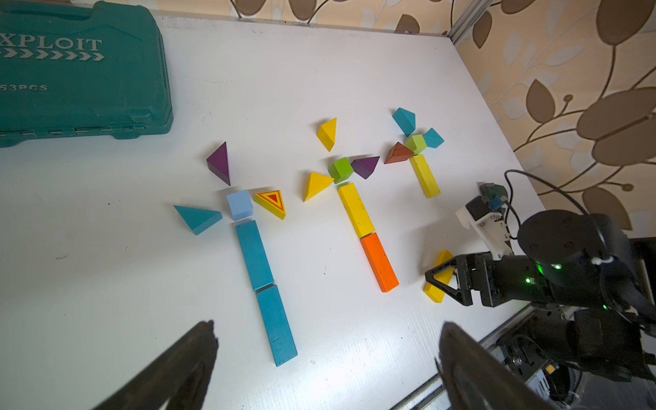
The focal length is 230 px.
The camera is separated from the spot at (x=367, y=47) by 57.8 centimetres.
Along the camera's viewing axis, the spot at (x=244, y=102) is 41.4 centimetres out.
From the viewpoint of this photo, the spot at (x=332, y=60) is 52.0 centimetres away.
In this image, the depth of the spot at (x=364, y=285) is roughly 37.3 centimetres.
